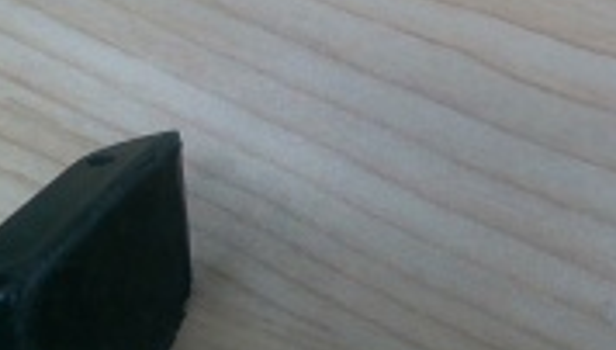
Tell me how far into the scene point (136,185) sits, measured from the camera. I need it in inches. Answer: 3.2 in
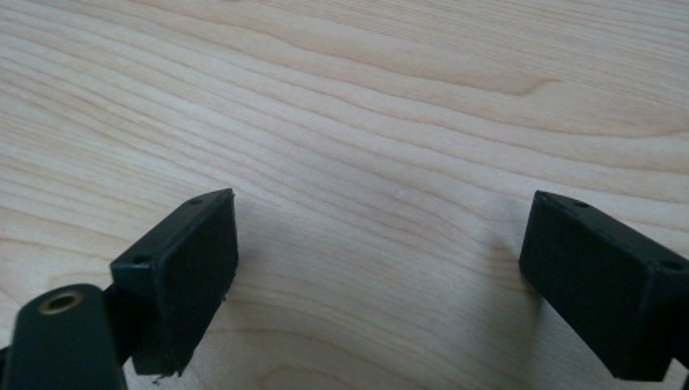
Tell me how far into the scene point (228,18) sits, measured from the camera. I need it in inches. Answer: 5.9 in
